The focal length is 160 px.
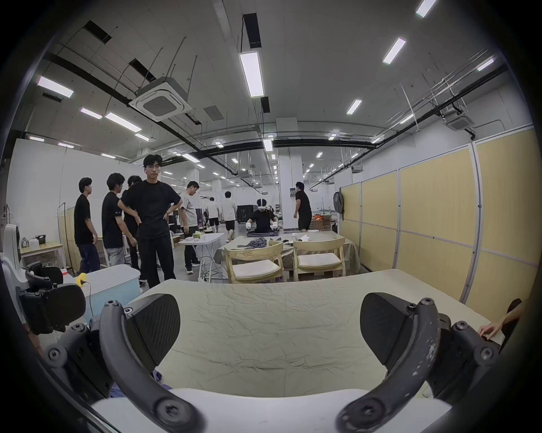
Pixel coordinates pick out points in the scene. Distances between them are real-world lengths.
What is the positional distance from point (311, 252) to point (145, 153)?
963.7cm

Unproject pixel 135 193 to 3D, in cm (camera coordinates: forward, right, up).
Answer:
(123.6, -139.1, 24.3)

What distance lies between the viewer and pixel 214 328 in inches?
24.73

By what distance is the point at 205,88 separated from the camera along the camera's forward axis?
3998 mm

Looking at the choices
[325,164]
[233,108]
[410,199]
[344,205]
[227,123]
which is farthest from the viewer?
[325,164]

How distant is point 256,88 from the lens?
2.428 m

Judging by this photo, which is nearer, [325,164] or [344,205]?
[344,205]

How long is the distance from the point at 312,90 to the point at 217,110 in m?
3.898

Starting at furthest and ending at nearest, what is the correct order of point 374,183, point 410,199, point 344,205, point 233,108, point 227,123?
1. point 227,123
2. point 233,108
3. point 344,205
4. point 374,183
5. point 410,199

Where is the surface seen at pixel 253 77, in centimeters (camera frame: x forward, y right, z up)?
(209.7, -30.4, 246.7)

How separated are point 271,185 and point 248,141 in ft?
8.605

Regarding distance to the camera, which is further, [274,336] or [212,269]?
[212,269]

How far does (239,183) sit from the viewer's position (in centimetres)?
829.9

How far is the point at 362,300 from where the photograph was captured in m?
0.750

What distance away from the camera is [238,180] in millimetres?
8285

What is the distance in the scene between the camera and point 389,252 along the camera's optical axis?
1550 millimetres

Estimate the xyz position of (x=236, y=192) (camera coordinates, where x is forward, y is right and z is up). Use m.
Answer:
(8.304, -1.862, 1.295)

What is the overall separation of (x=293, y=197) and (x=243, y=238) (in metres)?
4.401

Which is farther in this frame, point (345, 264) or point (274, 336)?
point (345, 264)

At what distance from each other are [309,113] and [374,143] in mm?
3293

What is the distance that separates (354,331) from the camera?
52.3cm

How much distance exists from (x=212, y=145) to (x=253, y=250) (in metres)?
6.713

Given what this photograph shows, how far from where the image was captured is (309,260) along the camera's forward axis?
1.681 metres
